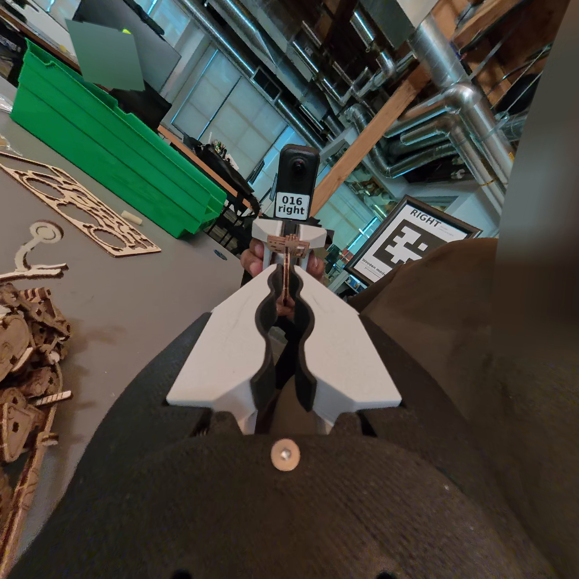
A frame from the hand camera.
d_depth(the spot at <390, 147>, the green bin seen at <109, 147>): 325.8 centimetres
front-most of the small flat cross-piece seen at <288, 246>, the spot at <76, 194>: The small flat cross-piece seen at <288, 246>
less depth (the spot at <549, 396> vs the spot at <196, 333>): The spot at <196, 333>
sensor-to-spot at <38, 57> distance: 33.5 centimetres
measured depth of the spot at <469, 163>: 238.2 centimetres
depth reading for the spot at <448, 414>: 6.2 centimetres
